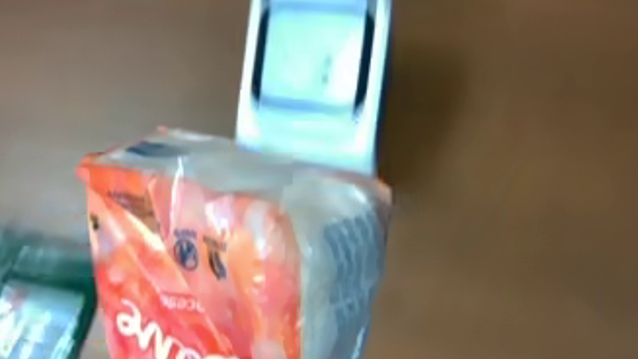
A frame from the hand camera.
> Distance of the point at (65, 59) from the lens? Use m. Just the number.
0.513
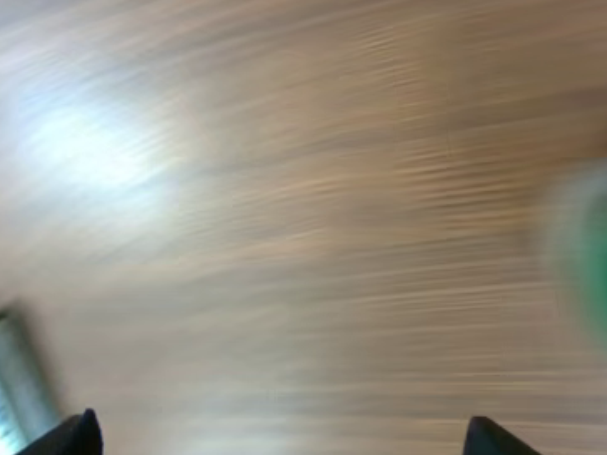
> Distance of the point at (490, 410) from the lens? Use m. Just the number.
0.264
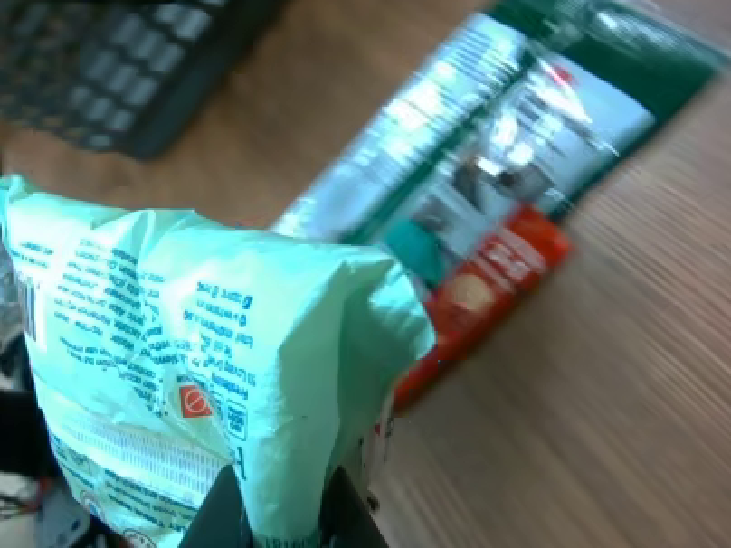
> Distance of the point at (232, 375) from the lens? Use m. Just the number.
0.078
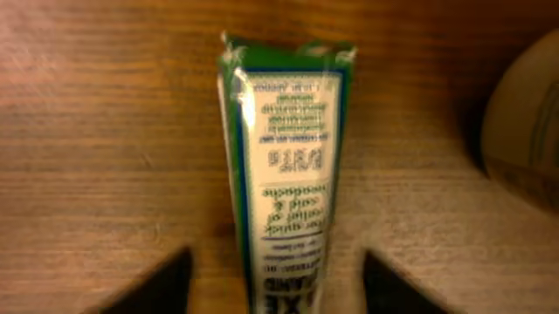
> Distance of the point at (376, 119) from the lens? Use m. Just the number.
0.099
